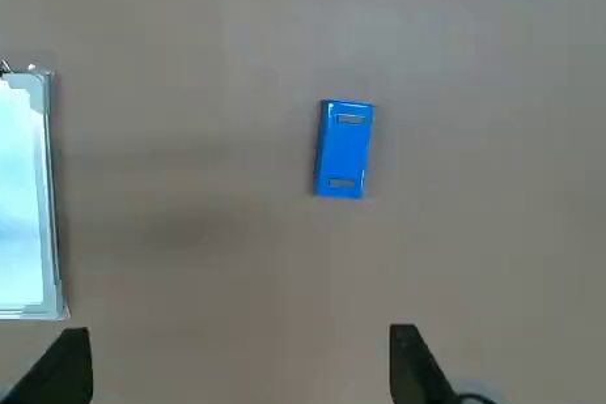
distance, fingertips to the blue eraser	16.5 in
